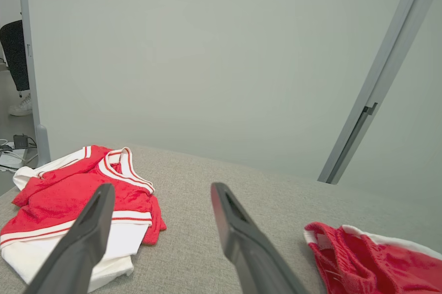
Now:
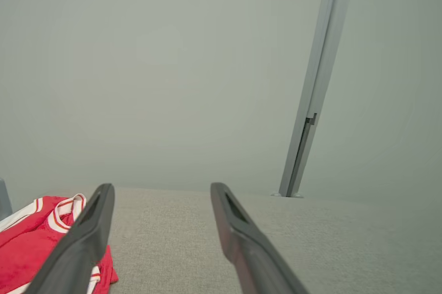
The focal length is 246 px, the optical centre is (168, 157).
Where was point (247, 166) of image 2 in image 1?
[288, 148]
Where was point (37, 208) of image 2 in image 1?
[86, 155]
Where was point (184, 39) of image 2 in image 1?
[248, 4]
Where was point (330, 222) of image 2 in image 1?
[377, 213]
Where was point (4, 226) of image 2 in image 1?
[59, 165]
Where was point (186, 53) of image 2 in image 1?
[246, 20]
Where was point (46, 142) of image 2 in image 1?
[90, 96]
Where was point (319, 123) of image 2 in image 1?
[377, 115]
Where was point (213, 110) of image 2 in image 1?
[264, 85]
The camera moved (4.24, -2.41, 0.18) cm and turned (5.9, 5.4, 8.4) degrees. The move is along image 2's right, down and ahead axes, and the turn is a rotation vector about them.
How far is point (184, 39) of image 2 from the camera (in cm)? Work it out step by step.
Match in image 1: (248, 4)
Lens distortion: small
Corrected for the turn = (248, 4) rotated by (-5.9, -5.4, -8.4) degrees = (200, 32)
Parallax in x = 200 - 184 = 16 px
Pixels from centre = 200 - 168 = 32 px
Depth = (focal length * move right - pixels from centre * move ahead) / parallax = (246 * 4.24 - 32 * 0.18) / 16 = (1043.04 - 5.76) / 16 = 1037.28 / 16 = 64.8 cm
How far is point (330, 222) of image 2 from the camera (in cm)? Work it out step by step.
Match in image 1: (377, 213)
Lens distortion: too large to triangulate
Estimated depth ~ 40.1 cm
